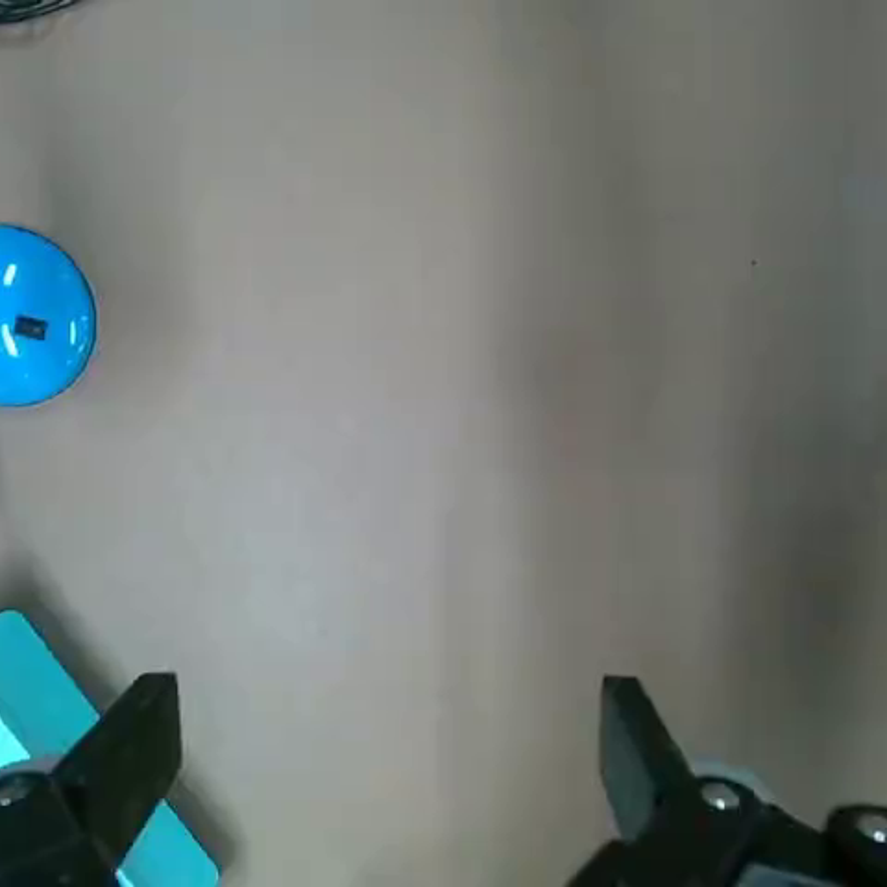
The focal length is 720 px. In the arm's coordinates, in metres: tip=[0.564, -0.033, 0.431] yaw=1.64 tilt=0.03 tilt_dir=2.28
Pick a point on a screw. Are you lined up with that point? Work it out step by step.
Screw: at (874, 826)
Spot straight below the gripper: (418, 457)
Gap right in the picture ~ 0.063 m
Gap up in the picture ~ 0.011 m, ignoring height (the point only appears below the landing spot because of the viewpoint)
Picture right, in the arm's axes = (cos(yaw), sin(yaw)) = (cos(1.64), sin(1.64)) = (-0.069, 0.998)
Picture up, in the arm's axes = (-sin(yaw), cos(yaw)) = (-0.998, -0.069)
Move = gap right * picture right + gap up * picture up = 0.063 * (-0.069, 0.998) + 0.011 * (-0.998, -0.069) = (-0.015, 0.062) m
Goal = tip + move = (0.564, -0.033) + (-0.015, 0.062) = (0.549, 0.029) m
Distance to move = sqrt((-0.015)**2 + 0.062**2) = 0.064 m
Lined up (within 0.02 m)? 0.064 >= 0.02, so no
